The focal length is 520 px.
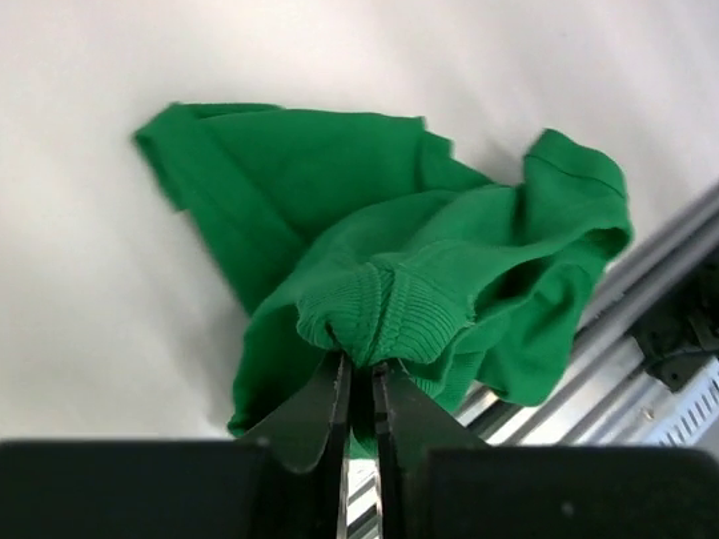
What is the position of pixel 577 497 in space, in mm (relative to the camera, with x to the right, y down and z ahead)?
(14, 14, 31)

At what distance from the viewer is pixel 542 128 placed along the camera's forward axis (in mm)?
417

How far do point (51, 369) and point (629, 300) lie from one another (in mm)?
415

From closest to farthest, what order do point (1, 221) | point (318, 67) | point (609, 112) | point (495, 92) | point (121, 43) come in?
point (1, 221) < point (121, 43) < point (318, 67) < point (495, 92) < point (609, 112)

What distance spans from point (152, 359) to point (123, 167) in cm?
11.0

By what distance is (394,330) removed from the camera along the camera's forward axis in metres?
0.123

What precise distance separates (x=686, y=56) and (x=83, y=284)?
560 millimetres

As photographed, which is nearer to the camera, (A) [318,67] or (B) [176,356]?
(B) [176,356]

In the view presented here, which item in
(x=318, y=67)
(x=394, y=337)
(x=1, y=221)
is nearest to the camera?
(x=394, y=337)

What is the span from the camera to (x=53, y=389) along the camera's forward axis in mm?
267

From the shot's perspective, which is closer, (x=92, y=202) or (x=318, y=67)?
(x=92, y=202)

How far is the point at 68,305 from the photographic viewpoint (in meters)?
0.275

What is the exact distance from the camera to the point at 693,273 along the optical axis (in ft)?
1.459

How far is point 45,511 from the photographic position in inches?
1.23

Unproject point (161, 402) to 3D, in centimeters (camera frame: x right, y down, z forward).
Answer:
(-10.8, 7.3, 28.4)

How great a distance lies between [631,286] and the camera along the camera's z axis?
0.430 meters

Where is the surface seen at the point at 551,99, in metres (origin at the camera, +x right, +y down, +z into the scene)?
(0.158, -0.140, 0.426)

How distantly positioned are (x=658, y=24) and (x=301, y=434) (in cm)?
56.7

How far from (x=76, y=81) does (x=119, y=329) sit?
0.460 feet

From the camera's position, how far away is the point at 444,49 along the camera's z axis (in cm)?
39.2

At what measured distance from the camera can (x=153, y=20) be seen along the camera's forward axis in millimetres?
316

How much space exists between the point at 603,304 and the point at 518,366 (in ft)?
0.424

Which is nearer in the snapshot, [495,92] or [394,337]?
[394,337]
